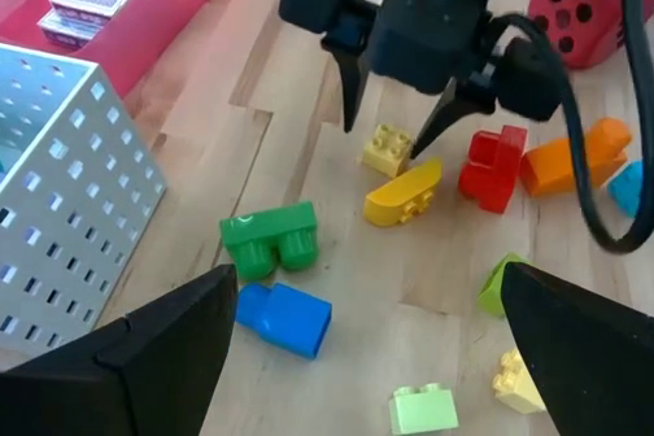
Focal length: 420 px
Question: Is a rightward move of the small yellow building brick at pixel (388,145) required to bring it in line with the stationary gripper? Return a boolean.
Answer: false

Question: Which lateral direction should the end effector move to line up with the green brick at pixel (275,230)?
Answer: left

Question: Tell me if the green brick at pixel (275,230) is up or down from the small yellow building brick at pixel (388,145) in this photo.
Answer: down

